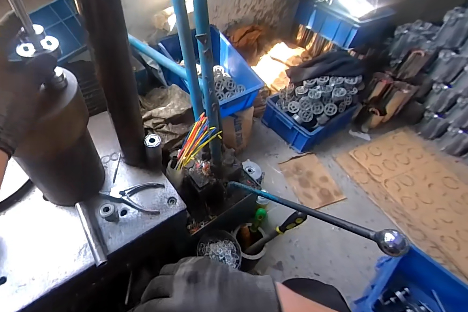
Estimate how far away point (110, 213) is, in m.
0.503
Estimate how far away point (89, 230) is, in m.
0.484
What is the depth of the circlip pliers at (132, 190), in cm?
55.6
